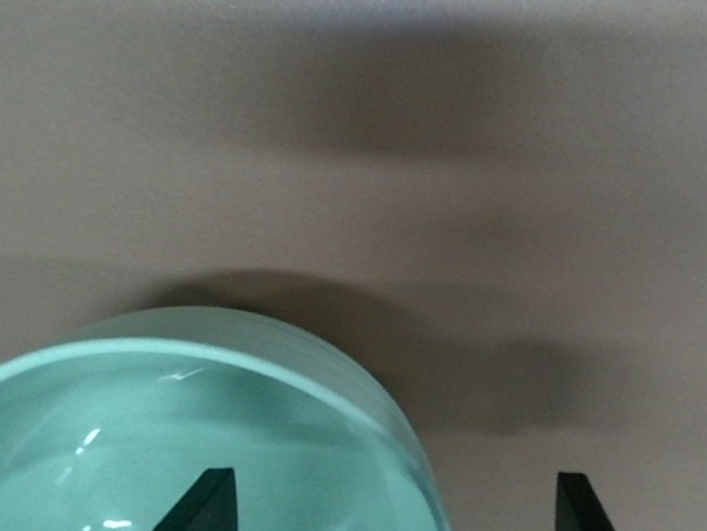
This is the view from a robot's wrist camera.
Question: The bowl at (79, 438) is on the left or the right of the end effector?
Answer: left

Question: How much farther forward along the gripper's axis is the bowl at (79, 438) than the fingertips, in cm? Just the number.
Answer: 1.0

